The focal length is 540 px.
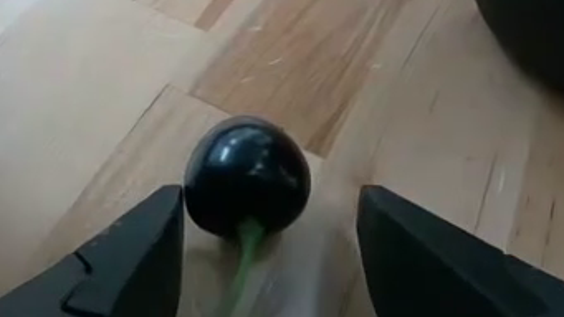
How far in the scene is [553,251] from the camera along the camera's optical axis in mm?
126

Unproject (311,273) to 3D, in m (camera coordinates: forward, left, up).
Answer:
(0.114, -0.006, -0.024)

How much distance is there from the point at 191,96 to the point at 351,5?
5.9cm

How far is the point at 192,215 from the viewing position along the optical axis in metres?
0.110

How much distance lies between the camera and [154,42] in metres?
0.140

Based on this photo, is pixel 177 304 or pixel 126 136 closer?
pixel 177 304

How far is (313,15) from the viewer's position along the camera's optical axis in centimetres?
15.5

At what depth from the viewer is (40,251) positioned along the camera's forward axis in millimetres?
107

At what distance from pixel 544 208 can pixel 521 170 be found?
0.41 inches

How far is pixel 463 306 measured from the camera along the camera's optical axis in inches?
2.86

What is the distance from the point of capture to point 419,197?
128mm

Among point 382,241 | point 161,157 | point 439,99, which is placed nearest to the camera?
point 382,241

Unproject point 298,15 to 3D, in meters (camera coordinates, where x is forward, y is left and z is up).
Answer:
(0.154, -0.004, 0.042)

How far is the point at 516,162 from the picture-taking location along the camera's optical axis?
0.138 meters

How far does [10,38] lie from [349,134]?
3.60 inches

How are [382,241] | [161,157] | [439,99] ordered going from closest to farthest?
[382,241]
[161,157]
[439,99]

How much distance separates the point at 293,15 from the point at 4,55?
3.14 inches

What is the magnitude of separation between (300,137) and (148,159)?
3.7 centimetres

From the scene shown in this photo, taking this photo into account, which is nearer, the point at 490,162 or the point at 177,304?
the point at 177,304

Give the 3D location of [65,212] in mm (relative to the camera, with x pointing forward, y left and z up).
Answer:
(112, 46, -12)

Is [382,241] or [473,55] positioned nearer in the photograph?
[382,241]

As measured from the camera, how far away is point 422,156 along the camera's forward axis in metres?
0.134

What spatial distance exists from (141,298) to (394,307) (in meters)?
0.044
